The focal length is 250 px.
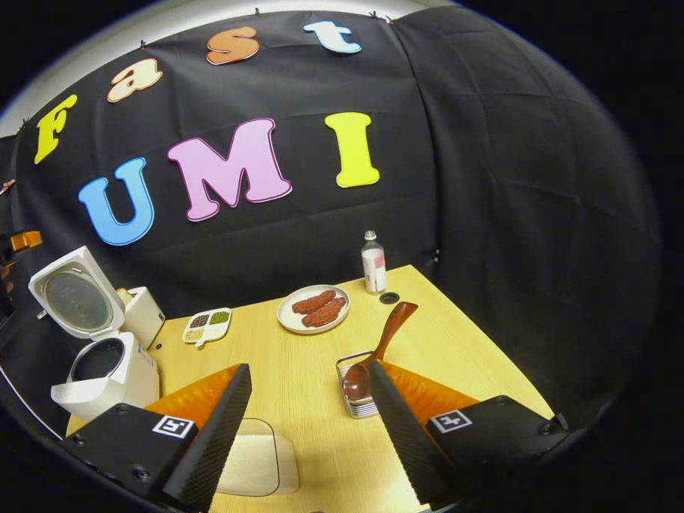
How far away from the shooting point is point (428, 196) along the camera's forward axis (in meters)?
0.894

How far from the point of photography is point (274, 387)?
39.1 cm

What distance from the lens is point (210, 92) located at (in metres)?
0.504

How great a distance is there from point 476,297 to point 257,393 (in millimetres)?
843

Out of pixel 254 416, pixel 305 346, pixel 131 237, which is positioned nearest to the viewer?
pixel 254 416

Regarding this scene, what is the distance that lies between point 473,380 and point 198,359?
0.629 m

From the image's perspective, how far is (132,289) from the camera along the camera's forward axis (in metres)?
0.631

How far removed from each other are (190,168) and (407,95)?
0.872m

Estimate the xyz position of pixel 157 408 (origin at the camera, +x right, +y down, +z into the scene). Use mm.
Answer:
(-78, 78, 59)

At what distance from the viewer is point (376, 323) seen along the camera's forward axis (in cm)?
54.7

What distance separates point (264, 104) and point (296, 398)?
90.4cm

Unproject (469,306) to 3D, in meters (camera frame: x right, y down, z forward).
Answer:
(0.533, 0.225, 0.862)

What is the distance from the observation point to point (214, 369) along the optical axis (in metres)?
0.441

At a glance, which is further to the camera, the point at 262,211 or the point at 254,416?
the point at 262,211

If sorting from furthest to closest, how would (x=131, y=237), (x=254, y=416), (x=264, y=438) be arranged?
(x=131, y=237)
(x=254, y=416)
(x=264, y=438)

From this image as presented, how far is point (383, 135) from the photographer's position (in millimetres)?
753

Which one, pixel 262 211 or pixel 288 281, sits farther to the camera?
pixel 288 281

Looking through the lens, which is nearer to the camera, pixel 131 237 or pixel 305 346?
pixel 305 346

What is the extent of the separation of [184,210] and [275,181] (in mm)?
316

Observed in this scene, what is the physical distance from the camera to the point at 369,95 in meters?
0.681

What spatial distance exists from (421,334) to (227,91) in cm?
96.9

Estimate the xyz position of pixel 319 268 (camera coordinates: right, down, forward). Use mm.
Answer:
(-78, 49, 848)

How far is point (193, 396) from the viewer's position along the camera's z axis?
0.080 metres
